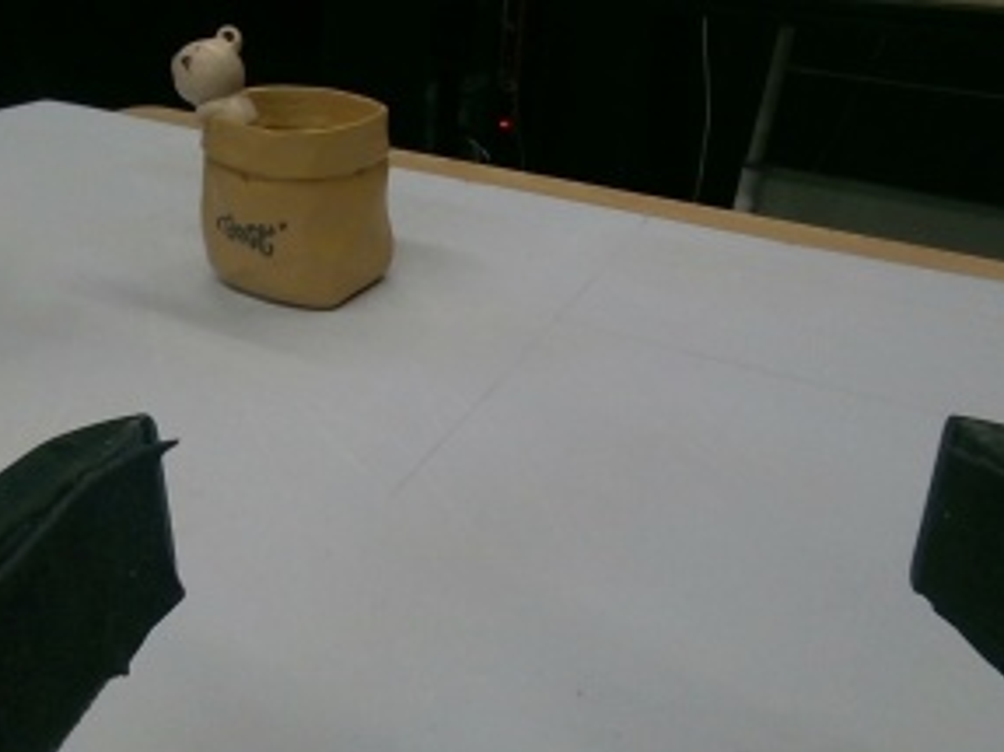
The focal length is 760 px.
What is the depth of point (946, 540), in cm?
8.6
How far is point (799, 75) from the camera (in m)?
1.51
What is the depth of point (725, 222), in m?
0.49
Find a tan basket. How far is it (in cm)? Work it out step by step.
Pixel: (295, 225)
Edges: (204, 197), (386, 197)
Size in pixels = 386 - 204 = 182 px
Physical size ≈ 7.6 cm
Depth = focal length * physical size / size in pixels = 760 * 7.6 / 182 = 31.7 cm
